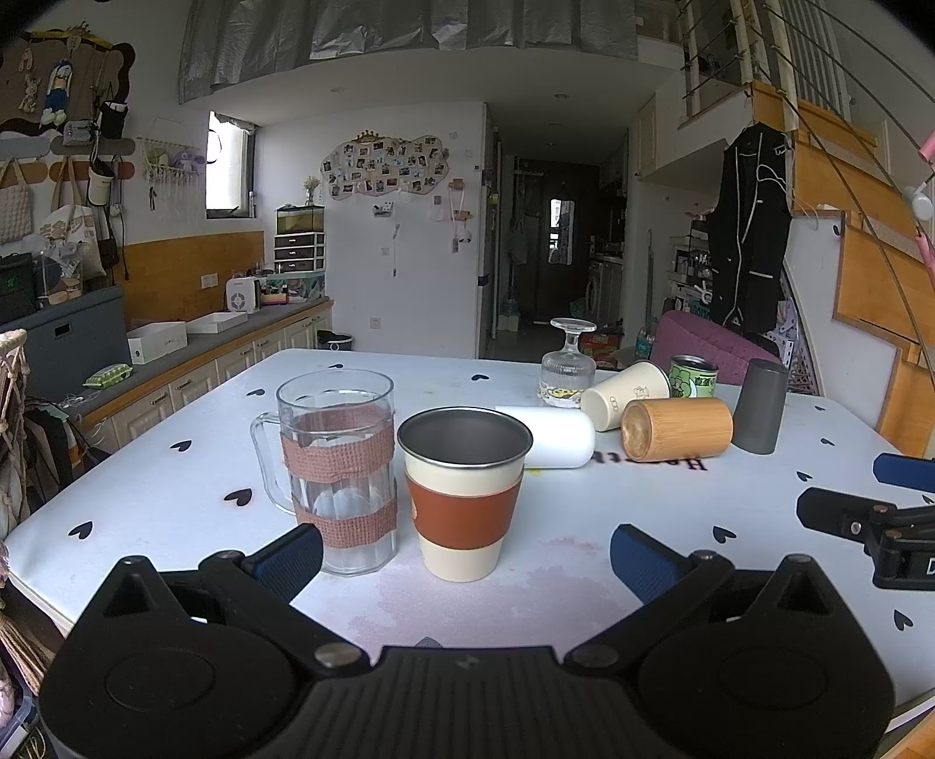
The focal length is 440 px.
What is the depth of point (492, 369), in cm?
75.0
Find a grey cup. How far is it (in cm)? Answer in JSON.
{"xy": [760, 406], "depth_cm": 47.1}
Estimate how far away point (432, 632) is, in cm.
25.2
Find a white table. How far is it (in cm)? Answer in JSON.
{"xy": [176, 485], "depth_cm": 37.5}
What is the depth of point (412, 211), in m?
2.729
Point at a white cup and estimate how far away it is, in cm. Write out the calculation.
Location: (553, 437)
Opposite edges: (544, 468), (545, 406)
Size in pixels = sqrt((545 - 544)**2 + (468 - 406)**2) = 62 px
True size ~ 6.2 cm
Distance from the camera = focal length * true size / size in pixels = 440 * 6.2 / 62 = 44.0 cm
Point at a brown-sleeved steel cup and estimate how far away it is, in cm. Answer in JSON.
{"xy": [465, 494], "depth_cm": 25.2}
